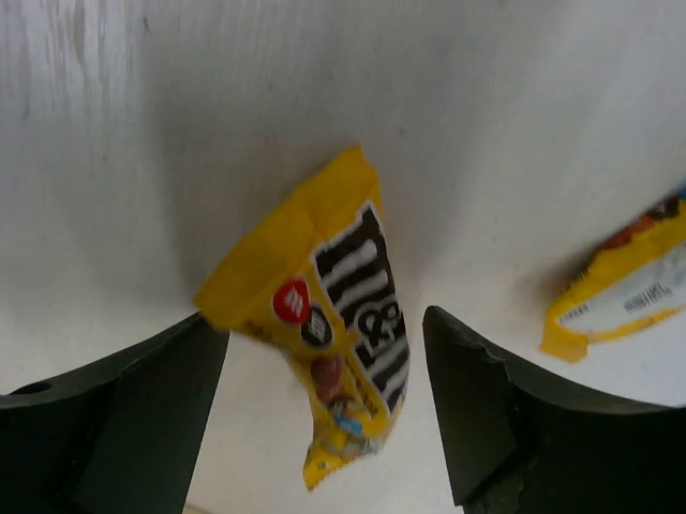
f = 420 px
Centering the tool tip on the yellow pack at (306, 286) calls for a sideways translation of 0.3 cm to the left.
